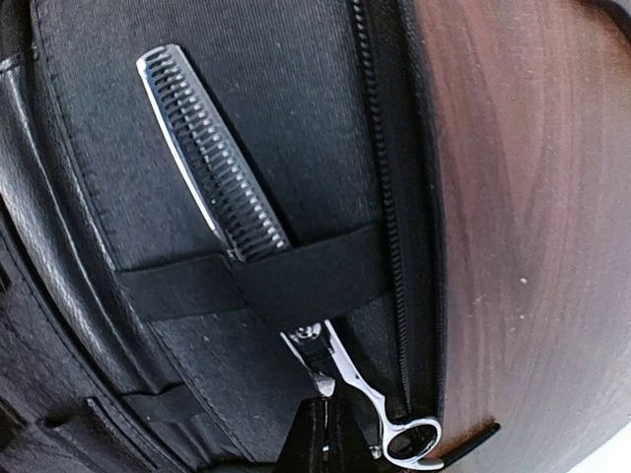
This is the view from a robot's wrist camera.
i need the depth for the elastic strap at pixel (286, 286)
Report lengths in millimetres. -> I'd say 98 mm.
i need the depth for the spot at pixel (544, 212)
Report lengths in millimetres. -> I'd say 114 mm.
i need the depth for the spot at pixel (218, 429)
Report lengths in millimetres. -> I'd say 115 mm.
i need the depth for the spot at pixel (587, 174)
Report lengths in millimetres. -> I'd say 112 mm.
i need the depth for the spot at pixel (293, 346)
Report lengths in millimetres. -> I'd say 109 mm.
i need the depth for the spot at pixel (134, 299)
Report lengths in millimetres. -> I'd say 89 mm.
